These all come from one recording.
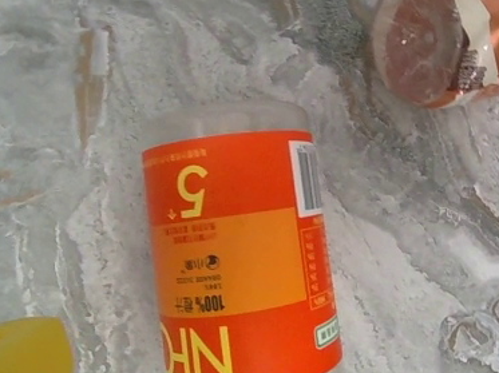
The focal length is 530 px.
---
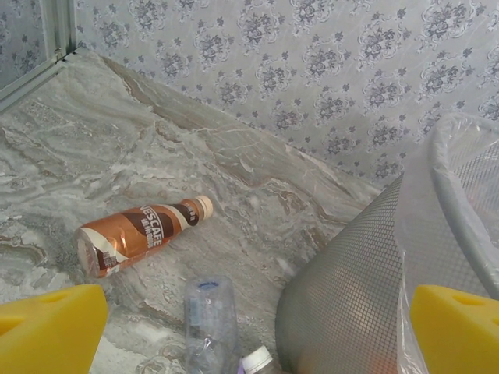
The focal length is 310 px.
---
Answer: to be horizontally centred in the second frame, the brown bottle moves right.
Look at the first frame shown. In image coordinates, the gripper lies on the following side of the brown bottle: left.
